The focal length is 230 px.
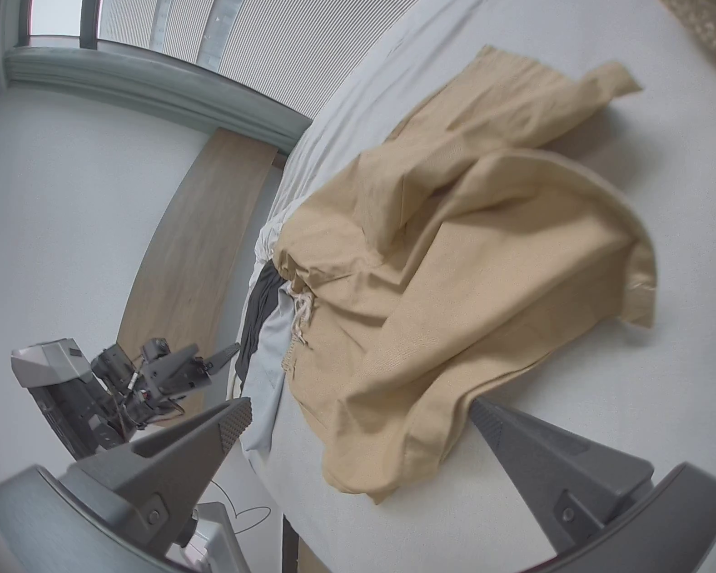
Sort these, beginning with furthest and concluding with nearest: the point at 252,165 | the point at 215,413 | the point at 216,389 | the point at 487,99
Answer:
the point at 252,165
the point at 216,389
the point at 487,99
the point at 215,413

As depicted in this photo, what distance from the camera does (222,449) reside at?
6.7 centimetres

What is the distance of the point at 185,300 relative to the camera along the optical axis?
0.824 meters

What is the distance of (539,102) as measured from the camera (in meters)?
0.072

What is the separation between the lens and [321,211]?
31.1 cm

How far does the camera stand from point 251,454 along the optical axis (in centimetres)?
44.7

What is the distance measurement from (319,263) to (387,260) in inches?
3.79

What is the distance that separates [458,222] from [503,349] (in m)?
0.065

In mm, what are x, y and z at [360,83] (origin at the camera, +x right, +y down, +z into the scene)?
(5, -608, 571)

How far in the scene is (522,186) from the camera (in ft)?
0.288

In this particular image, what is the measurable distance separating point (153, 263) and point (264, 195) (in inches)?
26.71

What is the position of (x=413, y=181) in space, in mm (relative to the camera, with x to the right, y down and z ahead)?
(28, -53, 112)

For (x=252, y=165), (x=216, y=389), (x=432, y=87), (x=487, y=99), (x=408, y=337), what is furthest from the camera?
(x=252, y=165)

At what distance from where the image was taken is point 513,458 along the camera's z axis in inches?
2.31

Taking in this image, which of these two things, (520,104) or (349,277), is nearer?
(520,104)

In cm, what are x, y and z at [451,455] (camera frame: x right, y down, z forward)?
(6.1, 11.1, 12.8)

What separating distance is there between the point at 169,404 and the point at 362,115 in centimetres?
61.3

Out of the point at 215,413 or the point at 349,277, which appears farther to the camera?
the point at 349,277

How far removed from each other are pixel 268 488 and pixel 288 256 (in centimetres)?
42.4

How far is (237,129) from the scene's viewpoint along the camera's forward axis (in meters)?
1.092

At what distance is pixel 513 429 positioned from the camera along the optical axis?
6.1 cm

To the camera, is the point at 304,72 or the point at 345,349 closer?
the point at 345,349

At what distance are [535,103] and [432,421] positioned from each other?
0.153 metres
